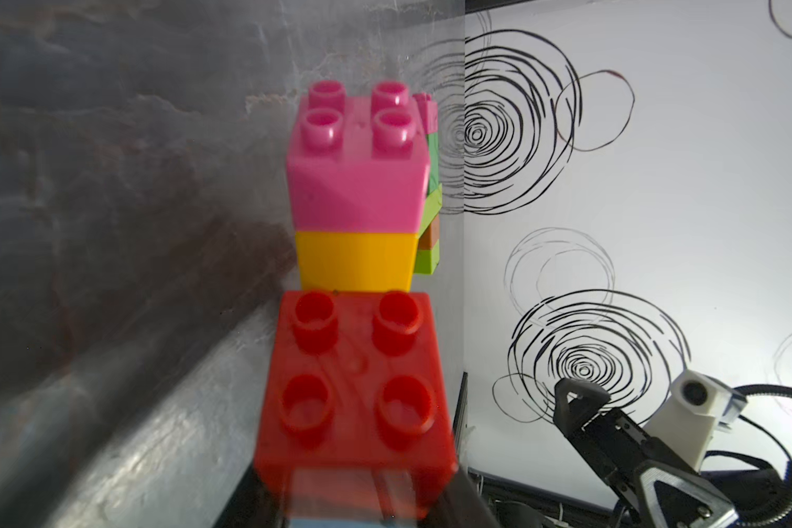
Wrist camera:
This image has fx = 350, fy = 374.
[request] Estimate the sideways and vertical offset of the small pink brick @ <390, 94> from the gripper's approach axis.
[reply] 1.0 cm right / 7.8 cm up
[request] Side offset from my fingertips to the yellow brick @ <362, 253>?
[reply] 0.3 cm right
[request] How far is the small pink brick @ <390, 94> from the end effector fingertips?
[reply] ~8.5 cm
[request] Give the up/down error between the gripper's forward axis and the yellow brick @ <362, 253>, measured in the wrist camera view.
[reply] 4.4 cm up
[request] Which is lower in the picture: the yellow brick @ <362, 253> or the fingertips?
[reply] the fingertips
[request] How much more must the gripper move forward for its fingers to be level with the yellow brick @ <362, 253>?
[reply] ~1.6 cm
